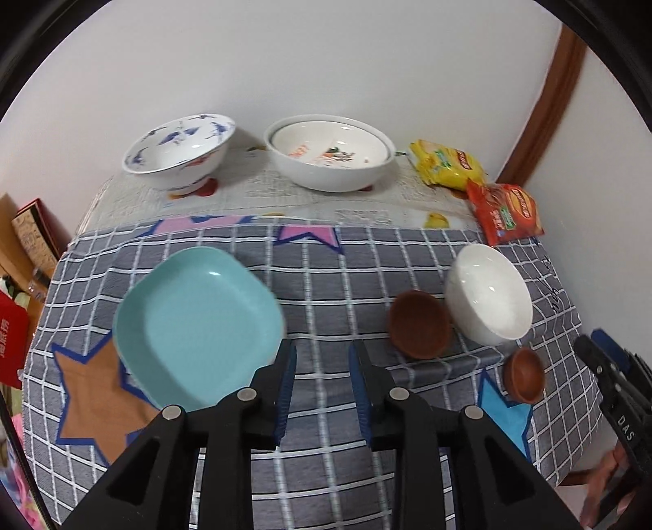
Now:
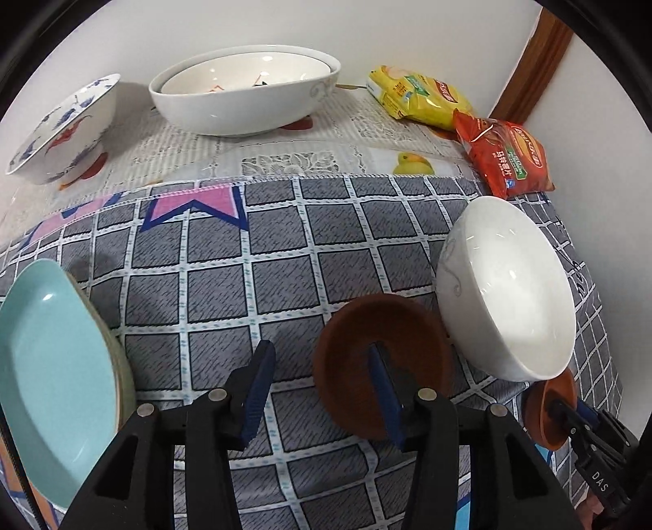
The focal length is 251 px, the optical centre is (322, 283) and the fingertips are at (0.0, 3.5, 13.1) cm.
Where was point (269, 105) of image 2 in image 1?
[350, 177]
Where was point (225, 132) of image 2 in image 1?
[319, 188]
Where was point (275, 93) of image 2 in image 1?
[356, 171]
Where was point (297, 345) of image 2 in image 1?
[372, 317]
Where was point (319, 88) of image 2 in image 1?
[382, 169]
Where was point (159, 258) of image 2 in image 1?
[289, 263]
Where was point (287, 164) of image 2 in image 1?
[361, 216]
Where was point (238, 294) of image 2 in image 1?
[340, 288]
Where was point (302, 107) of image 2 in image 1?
[370, 179]
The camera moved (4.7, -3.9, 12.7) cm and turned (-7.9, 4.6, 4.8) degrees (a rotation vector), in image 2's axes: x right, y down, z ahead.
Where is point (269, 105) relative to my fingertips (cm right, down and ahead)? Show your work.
In image 1: (350, 177)
Lens distortion: too large to triangulate
Depth by eye ≈ 15.6 cm
Right of the camera ≈ -4.1 cm
Down from the camera ≈ -13.9 cm
Offset = (right, down, depth) − fingertips = (-4.1, -13.9, 15.6) − (0.0, 3.5, 13.1) = (-4.1, -17.4, 2.5) cm
If I closed now, would that point be between the fingertips? no
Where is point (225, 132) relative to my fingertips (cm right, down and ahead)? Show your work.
In image 1: (319, 188)
Lens distortion: too large to triangulate
Depth by eye ≈ 17.7 cm
Right of the camera ≈ -8.4 cm
Down from the camera ≈ -13.1 cm
Offset = (right, down, depth) − fingertips = (-8.4, -13.1, 17.7) − (0.0, 3.5, 13.1) = (-8.4, -16.6, 4.6) cm
If I closed now, would that point be between the fingertips? no
